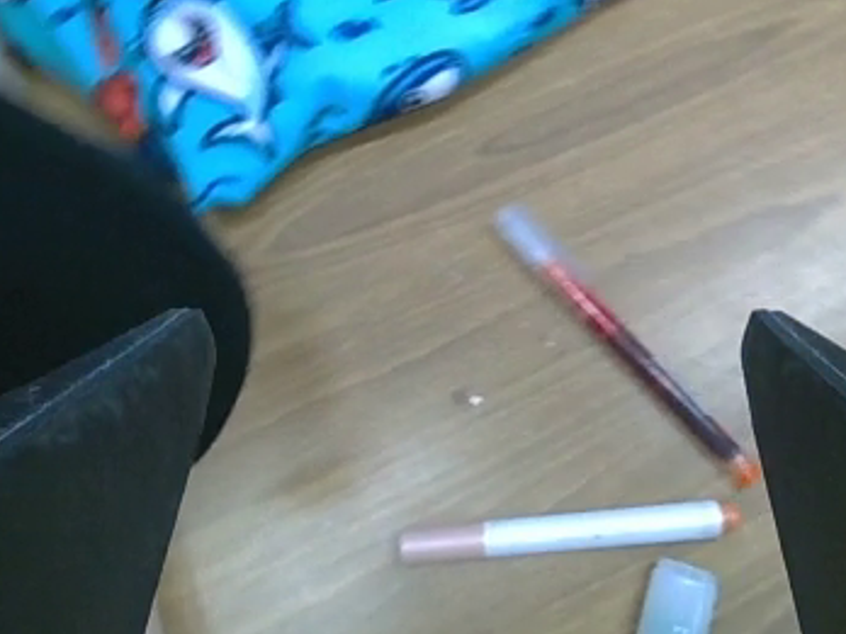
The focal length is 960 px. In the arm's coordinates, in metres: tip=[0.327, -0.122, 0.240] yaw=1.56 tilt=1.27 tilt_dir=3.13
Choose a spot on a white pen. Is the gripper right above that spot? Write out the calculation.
White pen: pixel (689, 518)
Going straight down, the gripper lands at: (492, 492)
Offset right in the picture ≈ 0.071 m
Offset up in the picture ≈ -0.009 m
Picture right, in the arm's axes = (cos(yaw), sin(yaw)) = (cos(1.56), sin(1.56)) = (0.011, 1.000)
Picture up, in the arm's axes = (-sin(yaw), cos(yaw)) = (-1.000, 0.011)
Move = offset right · picture right + offset up · picture up = 0.071 · (0.011, 1.000) + (-0.009) · (-1.000, 0.011) = (0.010, 0.071) m
Goal = tip + move = (0.327, -0.122) + (0.010, 0.071) = (0.337, -0.051) m
Distance to move = √(0.010² + 0.071²) = 0.072 m
Lined up (within 0.02 m)? 0.072 ≥ 0.02, so no
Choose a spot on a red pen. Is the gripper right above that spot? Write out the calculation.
Red pen: pixel (521, 231)
Going straight down, the gripper lands at: (492, 492)
Offset right in the picture ≈ 0.011 m
Offset up in the picture ≈ 0.101 m
Picture right, in the arm's axes = (cos(yaw), sin(yaw)) = (cos(1.56), sin(1.56)) = (0.011, 1.000)
Picture up, in the arm's axes = (-sin(yaw), cos(yaw)) = (-1.000, 0.011)
Move = offset right · picture right + offset up · picture up = 0.011 · (0.011, 1.000) + 0.101 · (-1.000, 0.011) = (-0.101, 0.012) m
Goal = tip + move = (0.327, -0.122) + (-0.101, 0.012) = (0.226, -0.110) m
Distance to move = √((-0.101)² + 0.012²) = 0.102 m
Lined up (within 0.02 m)? 0.102 ≥ 0.02, so no
